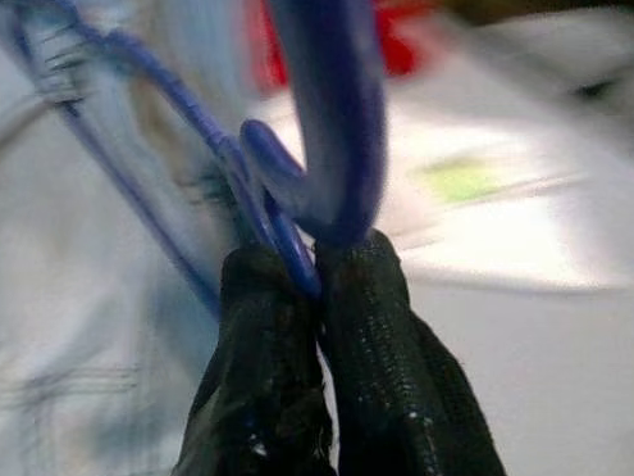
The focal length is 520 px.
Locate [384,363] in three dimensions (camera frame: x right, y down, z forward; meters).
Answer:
(0.008, 0.015, 0.064)

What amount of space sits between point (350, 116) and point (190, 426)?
4.6cm

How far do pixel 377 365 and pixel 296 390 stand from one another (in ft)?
0.034

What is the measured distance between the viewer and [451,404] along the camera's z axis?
6.4 centimetres

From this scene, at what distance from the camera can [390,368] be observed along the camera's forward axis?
0.064 metres

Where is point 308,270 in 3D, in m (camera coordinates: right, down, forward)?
(-0.002, 0.005, 0.082)

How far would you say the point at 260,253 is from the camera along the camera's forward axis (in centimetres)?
8.7

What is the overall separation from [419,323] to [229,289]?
2.9cm

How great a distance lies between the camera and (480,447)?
0.204 ft

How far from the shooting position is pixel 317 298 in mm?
79

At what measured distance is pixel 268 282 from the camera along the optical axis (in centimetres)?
7.9

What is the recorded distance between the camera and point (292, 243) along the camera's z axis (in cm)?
8.5

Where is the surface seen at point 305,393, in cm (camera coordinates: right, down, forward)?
(-0.2, 1.9, 6.4)

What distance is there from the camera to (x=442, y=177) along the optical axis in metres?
0.470

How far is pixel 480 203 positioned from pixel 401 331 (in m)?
0.426

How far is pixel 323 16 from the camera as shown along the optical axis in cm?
6.7
